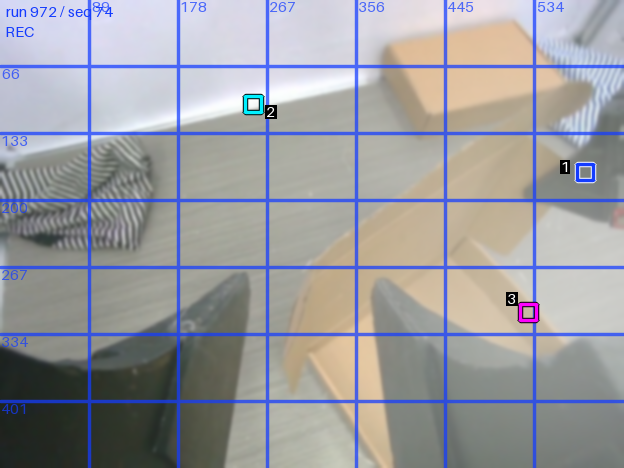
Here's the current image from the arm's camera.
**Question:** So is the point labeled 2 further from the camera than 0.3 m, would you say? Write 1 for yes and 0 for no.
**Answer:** 1

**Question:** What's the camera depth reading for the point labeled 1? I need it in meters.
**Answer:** 0.321 m

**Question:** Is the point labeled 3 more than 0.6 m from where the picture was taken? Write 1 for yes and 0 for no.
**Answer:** 0

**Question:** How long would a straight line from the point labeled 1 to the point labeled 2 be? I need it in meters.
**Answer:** 0.546 m

